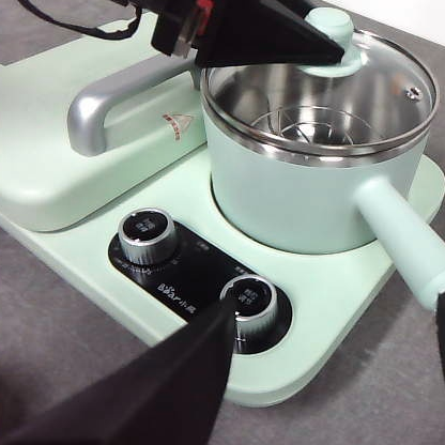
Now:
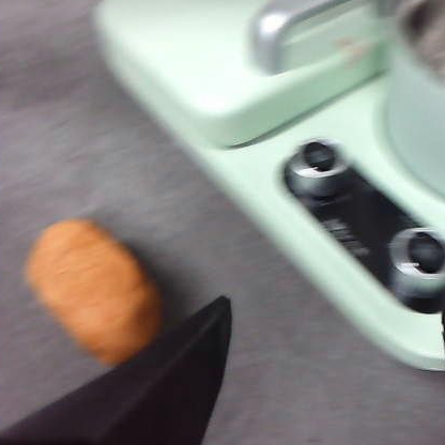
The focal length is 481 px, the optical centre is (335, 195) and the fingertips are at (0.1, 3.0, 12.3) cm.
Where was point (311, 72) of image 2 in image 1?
[135, 147]
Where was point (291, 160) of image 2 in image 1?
[119, 234]
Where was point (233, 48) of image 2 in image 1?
[53, 135]
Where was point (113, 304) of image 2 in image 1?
out of view
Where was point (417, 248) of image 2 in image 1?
[243, 295]
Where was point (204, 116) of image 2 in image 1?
[15, 206]
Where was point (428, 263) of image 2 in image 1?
[253, 307]
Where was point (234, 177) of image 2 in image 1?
[64, 258]
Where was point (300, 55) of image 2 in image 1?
[123, 133]
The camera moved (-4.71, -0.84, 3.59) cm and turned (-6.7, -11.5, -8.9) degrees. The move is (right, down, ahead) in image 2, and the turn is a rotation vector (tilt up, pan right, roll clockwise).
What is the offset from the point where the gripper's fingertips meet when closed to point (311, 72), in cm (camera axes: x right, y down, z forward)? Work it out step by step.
Same point in image 1: (135, 147)
Lens distortion: small
Corrected for the turn = (135, 147) rotated by (6.7, 11.5, 8.9) degrees = (251, 72)
Shift in x = 251 - 311 = -60 px
Pixels from centre = 251 - 335 = -84 px
Depth = (focal length * move right - pixels from centre * move ahead) / shift = (481 * (-4.71) - (-84) * 3.59) / (-60) = (-2265.51 - (-301.56)) / (-60) = -1963.95 / (-60) = 32.7 cm
Right of the camera = (x - centre x) * depth / focal length = (311 - 335) * 32.7 / 481 = -1.6 cm
Down from the camera = (y - centre y) * depth / focal length = (72 - 195) * 32.7 / 481 = -8.4 cm
From the fingertips = (right, down, depth) - fingertips = (-1.6, -8.4, 32.7) - (0.1, 3.0, 12.3) = (-1.7, -11.4, 20.4) cm
If I closed now, would that point be between the fingertips? no
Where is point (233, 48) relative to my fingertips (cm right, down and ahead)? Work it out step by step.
Same point in image 1: (53, 135)
Lens distortion: small
Corrected for the turn = (53, 135) rotated by (6.7, 11.5, 8.9) degrees = (181, 51)
Shift in x = 181 - 233 = -52 px
Pixels from centre = 181 - 335 = -154 px
Depth = (focal length * move right - pixels from centre * move ahead) / shift = (481 * (-4.71) - (-154) * 3.59) / (-52) = (-2265.51 - (-552.86)) / (-52) = -1712.65 / (-52) = 32.9 cm
Right of the camera = (x - centre x) * depth / focal length = (233 - 335) * 32.9 / 481 = -7.0 cm
Down from the camera = (y - centre y) * depth / focal length = (48 - 195) * 32.9 / 481 = -10.1 cm
From the fingertips = (right, down, depth) - fingertips = (-7.0, -10.1, 32.9) - (0.1, 3.0, 12.3) = (-7.1, -13.1, 20.6) cm
If I closed now, would that point be between the fingertips? no
